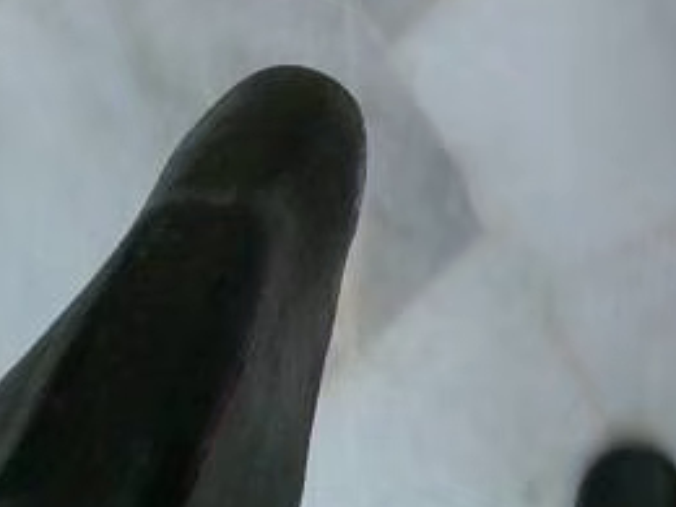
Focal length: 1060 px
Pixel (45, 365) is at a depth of 68 mm.
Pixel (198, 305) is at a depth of 69 mm.
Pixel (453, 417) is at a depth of 652 mm.
